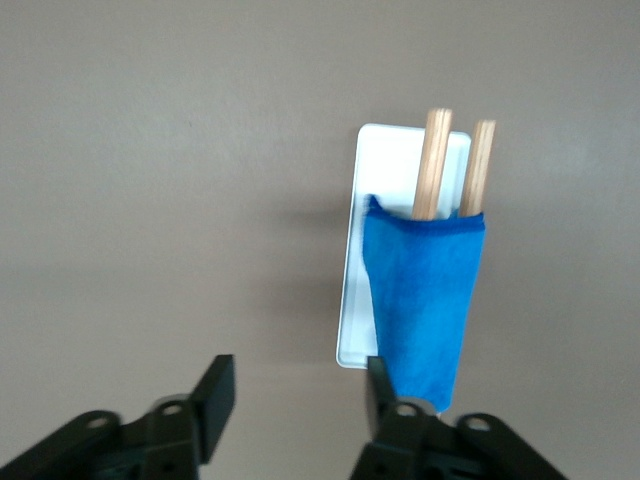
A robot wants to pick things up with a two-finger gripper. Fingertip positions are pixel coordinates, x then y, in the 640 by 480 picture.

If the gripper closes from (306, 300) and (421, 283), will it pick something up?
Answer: No

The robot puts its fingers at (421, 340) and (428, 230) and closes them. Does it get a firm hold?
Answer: No

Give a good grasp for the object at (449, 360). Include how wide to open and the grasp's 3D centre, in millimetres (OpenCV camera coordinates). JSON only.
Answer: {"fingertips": [[368, 295], [483, 276]], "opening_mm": 88, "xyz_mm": [77, 31, 291]}

